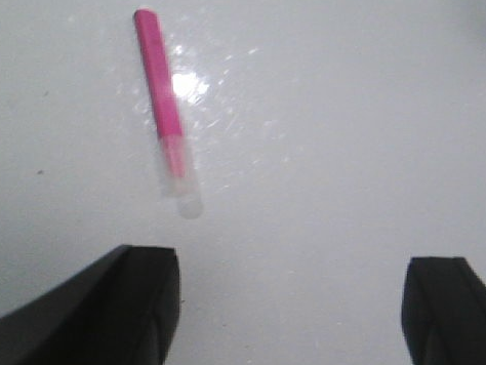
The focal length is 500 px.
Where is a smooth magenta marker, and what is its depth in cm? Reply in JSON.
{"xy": [147, 24], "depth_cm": 32.8}
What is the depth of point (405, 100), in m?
0.328
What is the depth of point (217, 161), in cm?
31.3
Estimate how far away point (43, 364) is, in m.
0.072
